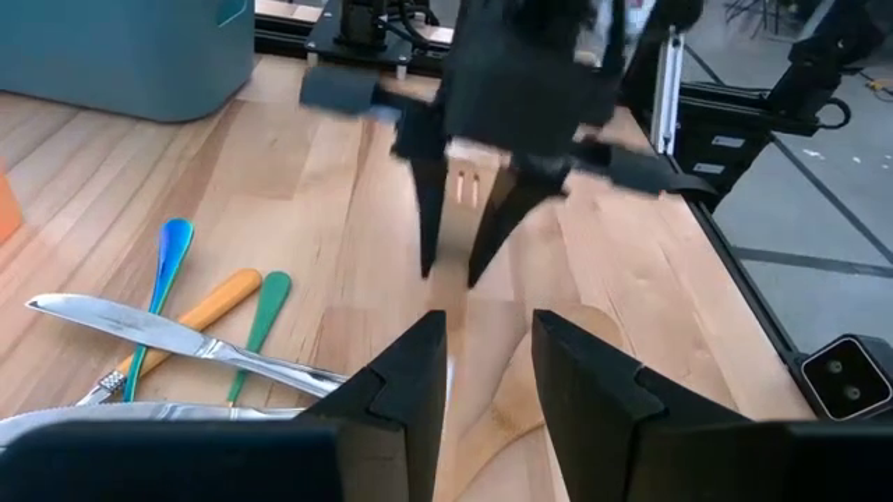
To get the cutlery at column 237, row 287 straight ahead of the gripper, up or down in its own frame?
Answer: down
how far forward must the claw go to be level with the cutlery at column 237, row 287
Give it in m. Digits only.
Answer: 0.170
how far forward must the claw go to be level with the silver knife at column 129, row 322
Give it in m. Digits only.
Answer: 0.126
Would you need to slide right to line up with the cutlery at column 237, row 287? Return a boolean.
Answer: False
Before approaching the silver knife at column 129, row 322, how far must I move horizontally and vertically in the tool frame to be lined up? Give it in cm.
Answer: left 19.1; down 6.6
